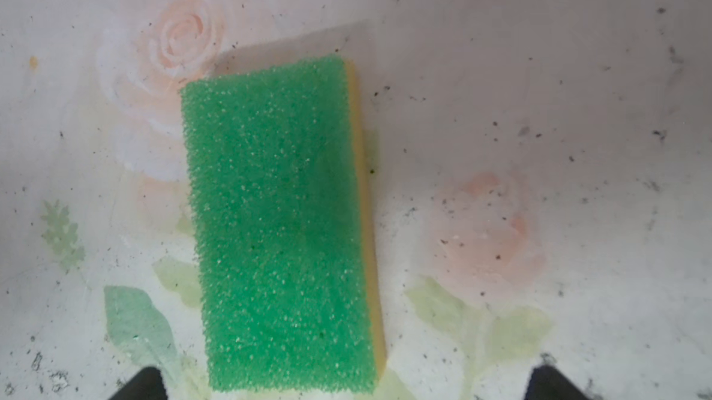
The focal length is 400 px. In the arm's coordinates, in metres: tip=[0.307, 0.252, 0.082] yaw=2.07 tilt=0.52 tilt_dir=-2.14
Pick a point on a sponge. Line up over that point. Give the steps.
Sponge: pixel (279, 189)
Spot straight below the gripper: (388, 292)
Offset right in the picture: about -0.038 m
Offset up in the picture: about 0.039 m
Picture right, in the arm's axes = (cos(yaw), sin(yaw)) = (cos(2.07), sin(2.07)) = (-0.479, 0.878)
Picture up, in the arm's axes = (-sin(yaw), cos(yaw)) = (-0.878, -0.479)
Move = offset right * picture right + offset up * picture up = -0.038 * (-0.479, 0.878) + 0.039 * (-0.878, -0.479) = (-0.016, -0.052) m
Goal = tip + move = (0.307, 0.252) + (-0.016, -0.052) = (0.291, 0.200) m
Length of the move = sqrt((-0.016)^2 + (-0.052)^2) = 0.054 m
Already lined up (within 0.02 m)? 0.054 >= 0.02, so no
